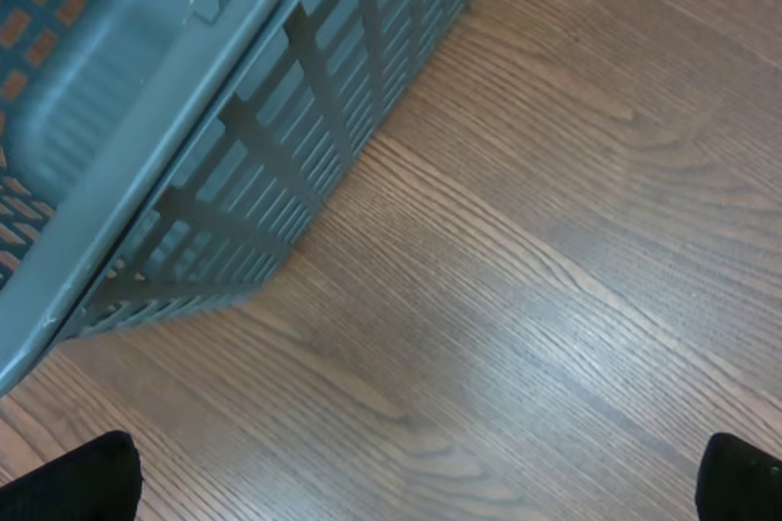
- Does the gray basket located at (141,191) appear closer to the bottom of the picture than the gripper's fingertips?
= Nope.
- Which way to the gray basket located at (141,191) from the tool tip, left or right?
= left
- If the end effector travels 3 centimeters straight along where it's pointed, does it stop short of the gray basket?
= Yep.
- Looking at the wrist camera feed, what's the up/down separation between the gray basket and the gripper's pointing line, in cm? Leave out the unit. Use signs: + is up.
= +3.1
